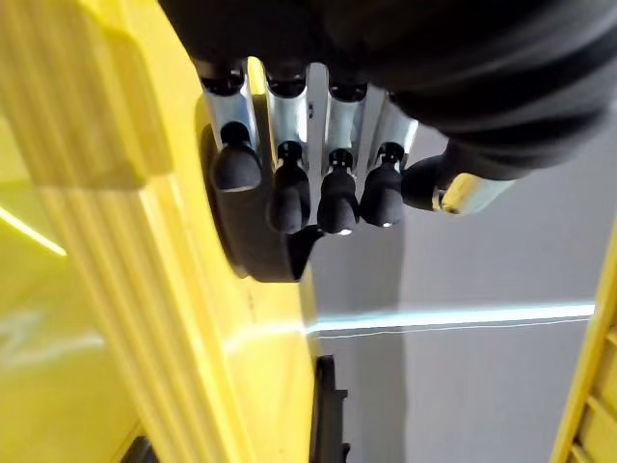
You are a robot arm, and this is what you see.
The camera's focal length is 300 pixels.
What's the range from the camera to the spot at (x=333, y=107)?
0.101 m.
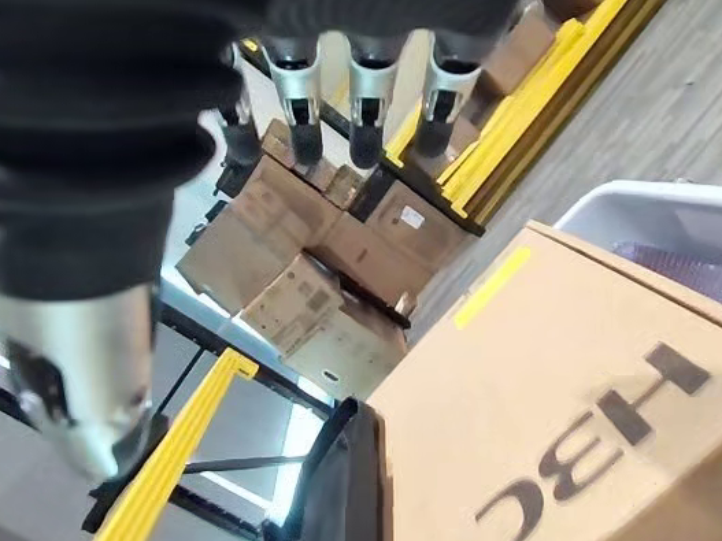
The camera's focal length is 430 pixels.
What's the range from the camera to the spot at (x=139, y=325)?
0.088 m.
